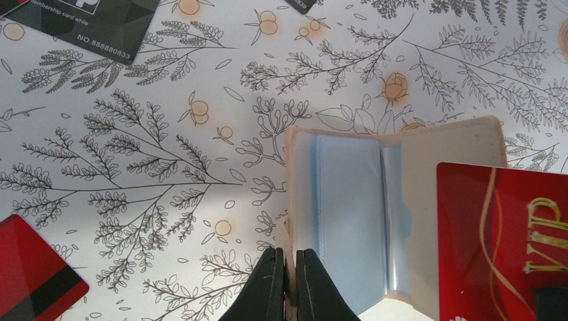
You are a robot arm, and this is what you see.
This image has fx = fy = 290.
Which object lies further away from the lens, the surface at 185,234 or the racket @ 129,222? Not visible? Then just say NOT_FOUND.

NOT_FOUND

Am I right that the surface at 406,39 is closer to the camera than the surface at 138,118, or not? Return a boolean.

False

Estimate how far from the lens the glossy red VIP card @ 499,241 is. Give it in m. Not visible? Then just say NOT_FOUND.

0.103 m

